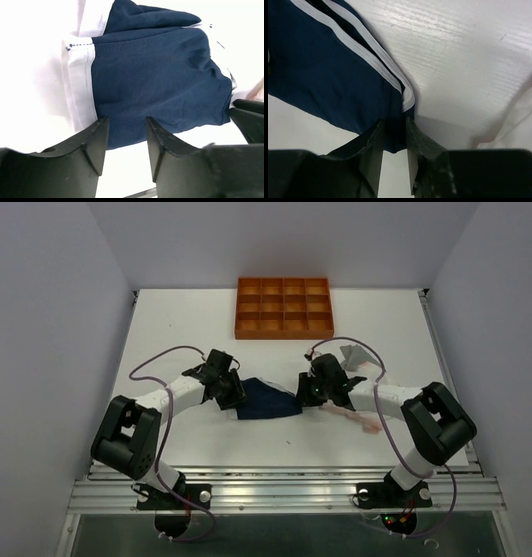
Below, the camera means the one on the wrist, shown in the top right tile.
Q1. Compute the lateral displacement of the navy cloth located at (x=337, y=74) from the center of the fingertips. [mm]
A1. 61 millimetres left

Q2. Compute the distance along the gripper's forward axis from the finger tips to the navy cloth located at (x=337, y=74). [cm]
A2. approximately 5.0 centimetres

